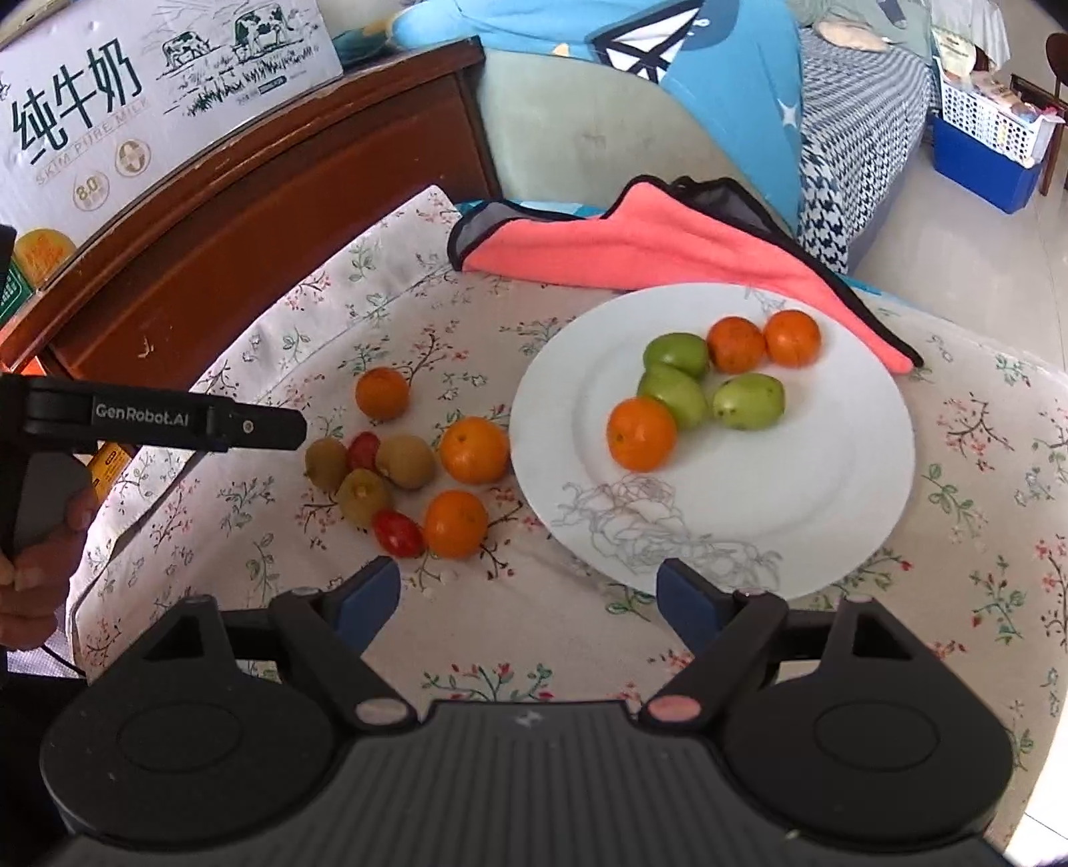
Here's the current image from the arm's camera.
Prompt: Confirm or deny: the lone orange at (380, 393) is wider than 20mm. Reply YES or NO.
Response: YES

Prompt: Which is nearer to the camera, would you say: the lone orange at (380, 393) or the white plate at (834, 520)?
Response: white plate

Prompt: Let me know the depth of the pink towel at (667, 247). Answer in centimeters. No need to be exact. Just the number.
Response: 30

